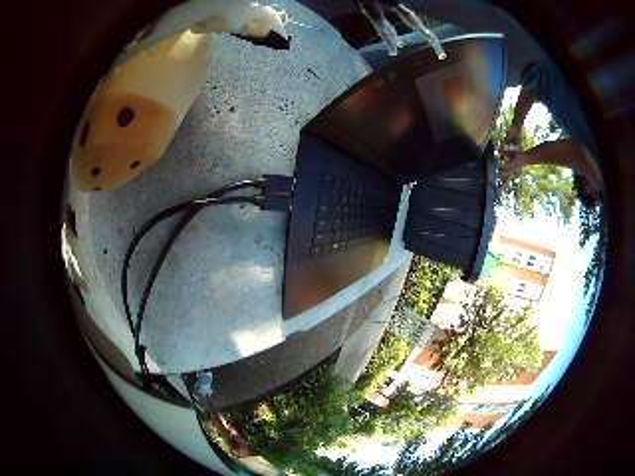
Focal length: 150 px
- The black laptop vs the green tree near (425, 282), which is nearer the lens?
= black laptop
